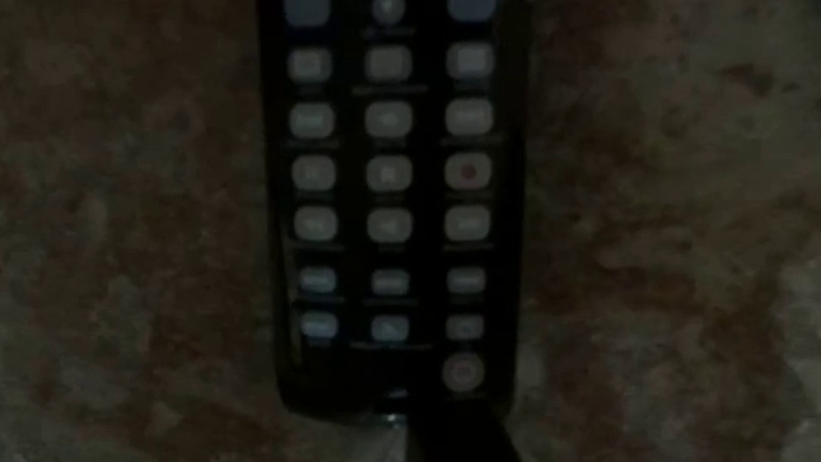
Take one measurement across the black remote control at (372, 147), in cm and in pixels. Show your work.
Real span ≈ 4.3 cm
Endpoints: (267, 147), (523, 147)
Apparent span = 523 − 267 = 256 px
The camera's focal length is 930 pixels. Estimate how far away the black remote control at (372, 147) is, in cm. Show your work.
Distance = focal length × real span ÷ apparent span = 930 × 4.3 ÷ 256 = 15.6 cm
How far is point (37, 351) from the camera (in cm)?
22.0
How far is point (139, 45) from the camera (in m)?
0.191
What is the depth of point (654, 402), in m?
0.203
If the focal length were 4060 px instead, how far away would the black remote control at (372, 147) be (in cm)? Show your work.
Distance = focal length × real span ÷ apparent span = 4060 × 4.3 ÷ 256 = 68.2 cm
